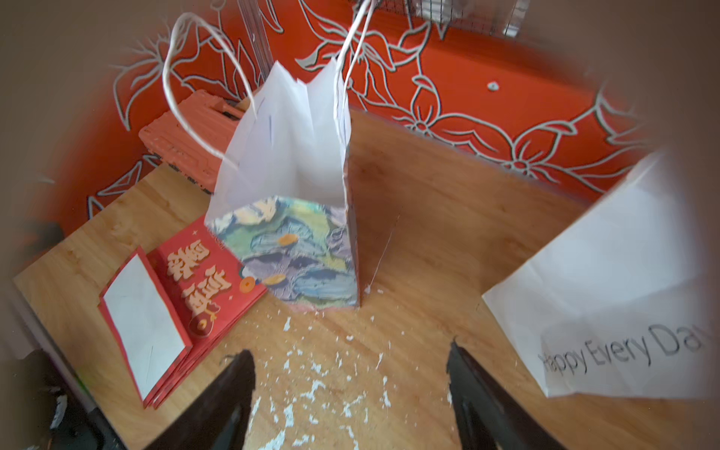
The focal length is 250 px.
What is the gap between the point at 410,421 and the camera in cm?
33.7

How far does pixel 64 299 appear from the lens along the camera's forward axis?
17.49 inches

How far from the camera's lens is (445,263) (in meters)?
0.448

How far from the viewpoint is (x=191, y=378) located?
376 millimetres

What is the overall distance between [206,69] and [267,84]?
0.516 metres

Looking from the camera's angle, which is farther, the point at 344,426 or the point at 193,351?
the point at 193,351

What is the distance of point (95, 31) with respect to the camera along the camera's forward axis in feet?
1.513

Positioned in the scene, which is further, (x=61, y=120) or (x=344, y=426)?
(x=61, y=120)

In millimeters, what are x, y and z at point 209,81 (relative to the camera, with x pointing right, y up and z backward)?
(-381, 343, -670)

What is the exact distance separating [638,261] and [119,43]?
838 mm

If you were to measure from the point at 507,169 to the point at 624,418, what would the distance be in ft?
1.358

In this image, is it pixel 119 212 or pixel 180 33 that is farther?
pixel 180 33

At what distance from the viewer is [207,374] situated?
0.378m

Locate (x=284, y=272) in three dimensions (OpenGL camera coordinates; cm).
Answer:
(-7.6, -5.5, -28.1)

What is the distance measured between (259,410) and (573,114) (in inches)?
26.56

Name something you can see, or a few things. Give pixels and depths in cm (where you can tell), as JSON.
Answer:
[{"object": "red paper bag", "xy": [175, 304]}, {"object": "white paper bag", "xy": [608, 296], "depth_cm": 24.3}, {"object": "floral paper bag", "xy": [296, 218], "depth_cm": 21.3}]

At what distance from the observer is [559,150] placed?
0.491m

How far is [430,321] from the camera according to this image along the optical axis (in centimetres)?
39.9
